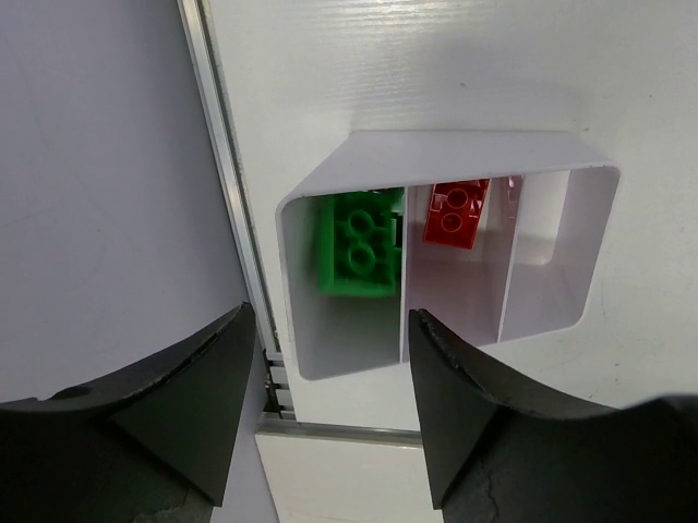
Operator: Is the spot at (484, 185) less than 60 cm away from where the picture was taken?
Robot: Yes.
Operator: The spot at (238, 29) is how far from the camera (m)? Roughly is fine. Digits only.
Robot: 0.26
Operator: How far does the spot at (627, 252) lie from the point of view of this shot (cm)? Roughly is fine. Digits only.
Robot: 28
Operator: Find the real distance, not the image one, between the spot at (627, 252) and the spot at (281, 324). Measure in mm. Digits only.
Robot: 262
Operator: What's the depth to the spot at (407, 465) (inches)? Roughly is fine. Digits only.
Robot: 16
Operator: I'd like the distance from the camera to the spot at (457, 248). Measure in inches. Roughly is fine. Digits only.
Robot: 12
